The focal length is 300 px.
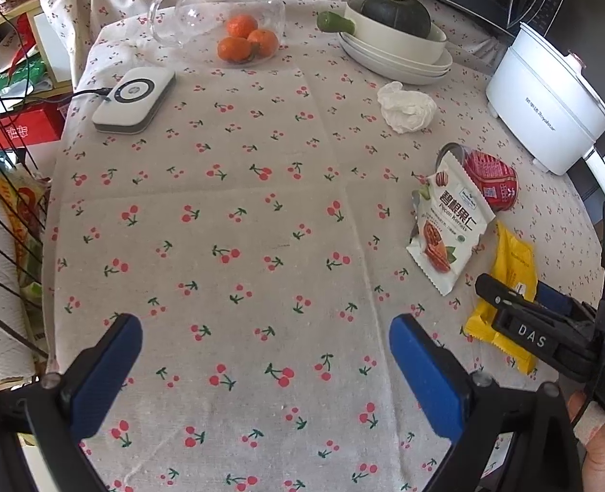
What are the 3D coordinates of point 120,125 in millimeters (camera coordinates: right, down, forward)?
(-156, -105, 206)

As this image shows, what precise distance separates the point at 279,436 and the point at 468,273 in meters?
0.200

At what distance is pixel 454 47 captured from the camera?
42.2 centimetres

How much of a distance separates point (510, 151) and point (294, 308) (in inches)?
15.71

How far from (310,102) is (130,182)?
19.2 cm

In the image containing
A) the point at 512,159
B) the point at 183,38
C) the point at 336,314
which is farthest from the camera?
the point at 512,159

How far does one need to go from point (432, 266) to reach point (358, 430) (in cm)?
13.4

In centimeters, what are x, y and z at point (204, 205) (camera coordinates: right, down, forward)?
(-7.1, -2.9, 20.5)

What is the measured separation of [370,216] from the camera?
0.763 ft

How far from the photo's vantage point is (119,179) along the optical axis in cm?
19.6

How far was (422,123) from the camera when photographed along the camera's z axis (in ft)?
0.910

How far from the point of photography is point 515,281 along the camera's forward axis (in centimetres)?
22.2

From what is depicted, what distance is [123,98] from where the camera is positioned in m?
0.216

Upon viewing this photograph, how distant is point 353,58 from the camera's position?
34.5 centimetres

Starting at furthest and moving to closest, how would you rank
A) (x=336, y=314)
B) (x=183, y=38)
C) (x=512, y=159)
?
1. (x=512, y=159)
2. (x=183, y=38)
3. (x=336, y=314)

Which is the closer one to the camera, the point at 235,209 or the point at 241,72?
the point at 235,209

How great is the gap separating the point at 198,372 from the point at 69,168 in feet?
0.657

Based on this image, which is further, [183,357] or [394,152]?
[394,152]

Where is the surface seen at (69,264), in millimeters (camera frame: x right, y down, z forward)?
(-162, 15, 159)

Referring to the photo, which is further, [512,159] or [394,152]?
[512,159]

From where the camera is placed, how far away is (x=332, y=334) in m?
0.186

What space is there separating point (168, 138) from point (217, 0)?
0.251 m

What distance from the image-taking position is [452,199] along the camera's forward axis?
0.756 feet
